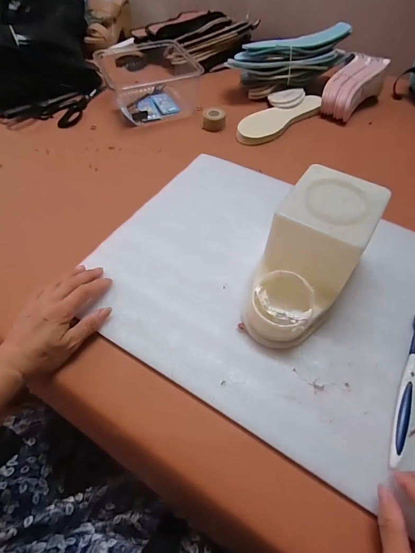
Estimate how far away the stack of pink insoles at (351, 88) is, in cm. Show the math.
Edges: (323, 114), (385, 58)
True size ≈ 18.7 cm
Size in the image = sqrt((385 - 323)^2 + (114 - 58)^2) = 84 px
Focal length ≈ 310 px
Distance = focal length * true size / size in the image = 310 * 18.7 / 84 = 69.0 cm
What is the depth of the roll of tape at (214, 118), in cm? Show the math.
Edges: (214, 108), (214, 132)
True size ≈ 5.2 cm
Size in the image = 132 - 108 = 24 px
Distance = focal length * true size / size in the image = 310 * 5.2 / 24 = 67.2 cm
